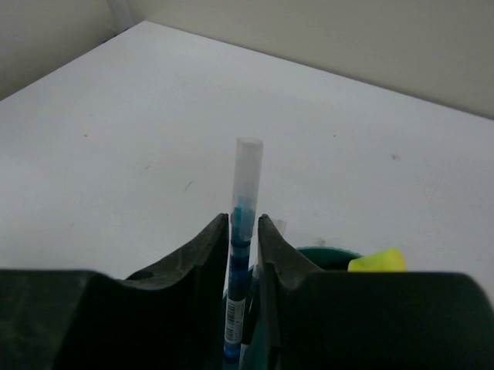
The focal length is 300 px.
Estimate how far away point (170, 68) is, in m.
0.532
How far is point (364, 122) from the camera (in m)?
0.435
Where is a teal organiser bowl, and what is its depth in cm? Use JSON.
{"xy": [323, 256], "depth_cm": 21.2}
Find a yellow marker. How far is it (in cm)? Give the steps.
Position in the image: (390, 261)
Edges: (354, 259), (403, 259)
Span in the image = 403 - 354 = 49 px
Actual span ~ 3.0 cm
Distance = focal length * actual span / span in the image = 300 * 3.0 / 49 = 18.4 cm
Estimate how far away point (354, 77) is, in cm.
50.3
